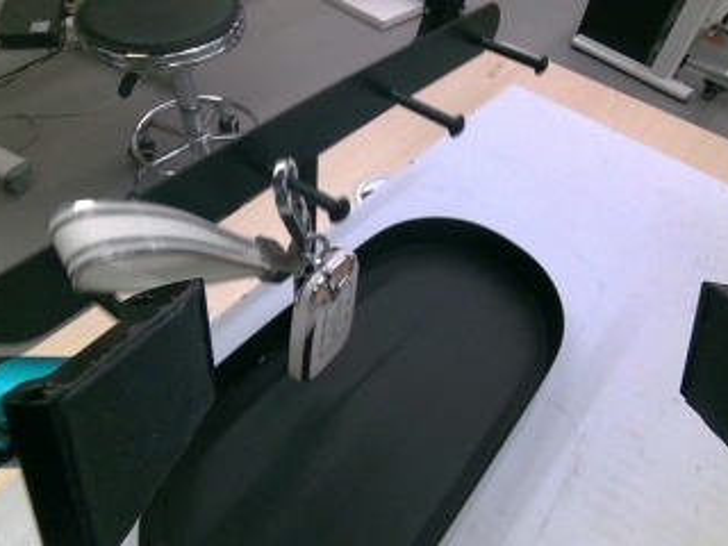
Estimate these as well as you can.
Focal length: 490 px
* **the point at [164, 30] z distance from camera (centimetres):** 96
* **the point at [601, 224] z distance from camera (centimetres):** 43
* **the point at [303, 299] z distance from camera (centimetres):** 22
